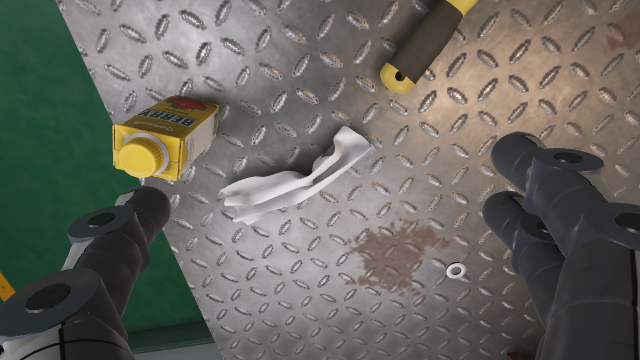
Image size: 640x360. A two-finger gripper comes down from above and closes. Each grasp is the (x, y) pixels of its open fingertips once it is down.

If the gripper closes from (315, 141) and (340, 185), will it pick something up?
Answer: Yes

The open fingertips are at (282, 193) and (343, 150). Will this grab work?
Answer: No

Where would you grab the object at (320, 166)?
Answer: [[285, 158], [311, 201]]

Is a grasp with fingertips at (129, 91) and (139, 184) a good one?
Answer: Yes

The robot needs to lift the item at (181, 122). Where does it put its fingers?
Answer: [[102, 135], [209, 164]]

